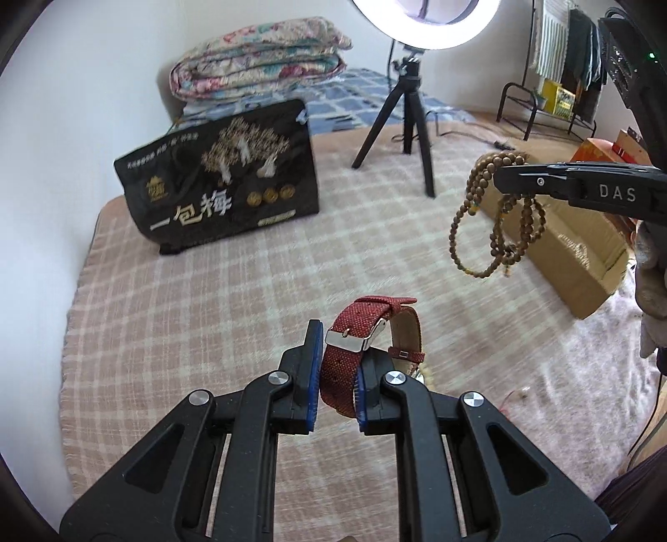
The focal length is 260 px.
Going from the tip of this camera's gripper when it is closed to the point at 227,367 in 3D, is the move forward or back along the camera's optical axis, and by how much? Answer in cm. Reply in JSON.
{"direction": "forward", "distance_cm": 7.3}

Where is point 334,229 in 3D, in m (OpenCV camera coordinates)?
(0.001, -0.040, 0.307)

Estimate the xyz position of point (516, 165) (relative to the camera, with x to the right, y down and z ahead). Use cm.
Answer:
(12.3, -6.6, 13.3)

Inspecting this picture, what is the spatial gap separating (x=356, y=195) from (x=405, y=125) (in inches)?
6.32

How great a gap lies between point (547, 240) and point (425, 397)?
0.275 meters

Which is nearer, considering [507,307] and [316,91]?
[507,307]

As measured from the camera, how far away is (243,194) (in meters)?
0.278

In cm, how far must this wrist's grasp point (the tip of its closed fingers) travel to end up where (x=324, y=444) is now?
11.2

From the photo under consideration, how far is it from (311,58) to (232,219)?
0.922m

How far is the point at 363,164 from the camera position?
1.325 feet

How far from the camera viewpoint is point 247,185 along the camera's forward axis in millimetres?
273

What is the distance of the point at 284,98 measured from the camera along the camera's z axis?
2.522ft

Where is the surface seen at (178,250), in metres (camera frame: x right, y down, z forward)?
(-0.207, -0.017, 0.297)

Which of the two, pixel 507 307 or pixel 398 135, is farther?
pixel 398 135

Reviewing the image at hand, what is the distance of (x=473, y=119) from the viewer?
0.618 m

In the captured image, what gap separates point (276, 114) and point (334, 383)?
250mm

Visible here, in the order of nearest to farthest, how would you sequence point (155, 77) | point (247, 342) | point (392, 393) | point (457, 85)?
point (392, 393)
point (247, 342)
point (155, 77)
point (457, 85)

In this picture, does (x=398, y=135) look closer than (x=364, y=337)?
No

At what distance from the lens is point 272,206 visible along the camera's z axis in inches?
11.57

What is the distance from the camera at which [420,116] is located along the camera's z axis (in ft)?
0.969

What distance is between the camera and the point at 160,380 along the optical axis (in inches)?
7.49

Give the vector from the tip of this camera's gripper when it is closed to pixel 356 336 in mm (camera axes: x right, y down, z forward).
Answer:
(9, -7, -37)

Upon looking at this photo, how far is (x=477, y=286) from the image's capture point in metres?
0.246

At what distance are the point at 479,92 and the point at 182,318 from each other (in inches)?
91.41

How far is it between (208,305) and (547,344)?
0.366 meters

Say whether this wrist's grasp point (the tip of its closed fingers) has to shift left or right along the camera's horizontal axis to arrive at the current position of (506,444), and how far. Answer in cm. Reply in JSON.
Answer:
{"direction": "right", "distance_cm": 4.8}

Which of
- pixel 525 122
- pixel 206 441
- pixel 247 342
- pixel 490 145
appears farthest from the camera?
pixel 525 122
